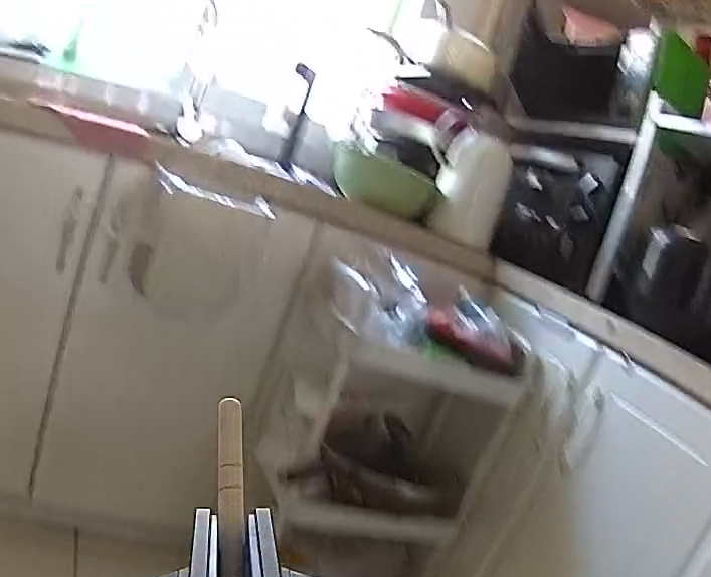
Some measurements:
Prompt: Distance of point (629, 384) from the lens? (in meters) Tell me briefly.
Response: The distance between the lens and point (629, 384) is 0.852 meters.

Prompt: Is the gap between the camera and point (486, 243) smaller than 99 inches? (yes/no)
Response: Yes

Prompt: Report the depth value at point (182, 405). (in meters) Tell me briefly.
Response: From where the picture was taken, point (182, 405) is about 1.057 meters away.

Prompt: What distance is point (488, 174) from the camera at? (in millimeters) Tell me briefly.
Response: Point (488, 174) lies at roughly 1228 millimeters from the camera.

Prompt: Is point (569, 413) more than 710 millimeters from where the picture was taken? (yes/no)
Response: Yes

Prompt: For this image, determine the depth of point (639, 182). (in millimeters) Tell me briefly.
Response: The camera is separated from point (639, 182) by 1139 millimeters.

